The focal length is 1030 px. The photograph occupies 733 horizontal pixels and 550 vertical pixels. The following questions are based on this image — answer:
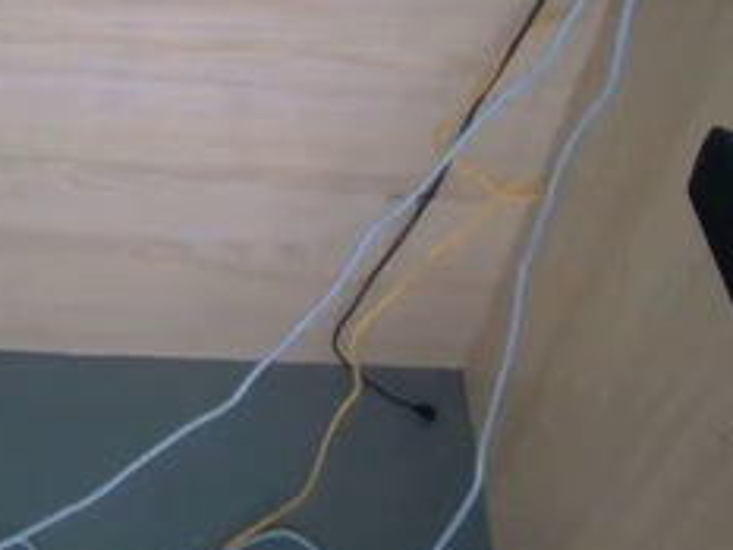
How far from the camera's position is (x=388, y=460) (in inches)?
46.70

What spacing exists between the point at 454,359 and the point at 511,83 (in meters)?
0.41

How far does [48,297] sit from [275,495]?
319 millimetres

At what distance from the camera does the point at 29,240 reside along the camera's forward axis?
41.73 inches

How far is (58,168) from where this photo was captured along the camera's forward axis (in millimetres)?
989

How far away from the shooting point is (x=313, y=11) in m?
0.88

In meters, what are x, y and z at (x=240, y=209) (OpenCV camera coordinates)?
(-0.124, -0.063, 1.046)

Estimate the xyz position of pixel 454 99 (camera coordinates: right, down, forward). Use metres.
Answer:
(0.077, -0.155, 0.962)

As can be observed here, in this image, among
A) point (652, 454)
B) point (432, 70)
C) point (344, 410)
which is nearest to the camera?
point (652, 454)

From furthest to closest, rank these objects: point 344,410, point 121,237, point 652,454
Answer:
point 344,410
point 121,237
point 652,454

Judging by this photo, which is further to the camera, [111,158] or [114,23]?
[111,158]

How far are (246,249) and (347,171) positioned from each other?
0.476ft

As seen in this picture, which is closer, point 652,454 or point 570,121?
point 652,454

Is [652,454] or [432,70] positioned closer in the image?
[652,454]

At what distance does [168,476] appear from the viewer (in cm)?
113.0

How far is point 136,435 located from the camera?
45.35 inches

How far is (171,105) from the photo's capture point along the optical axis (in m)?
0.94

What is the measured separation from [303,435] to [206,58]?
0.46 metres

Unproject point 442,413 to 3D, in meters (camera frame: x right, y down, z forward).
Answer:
(0.080, 0.154, 1.225)

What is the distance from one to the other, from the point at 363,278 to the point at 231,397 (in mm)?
208

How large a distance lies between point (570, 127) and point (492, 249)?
0.598 ft

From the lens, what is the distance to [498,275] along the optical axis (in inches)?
45.09

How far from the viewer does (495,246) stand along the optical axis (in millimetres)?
1107
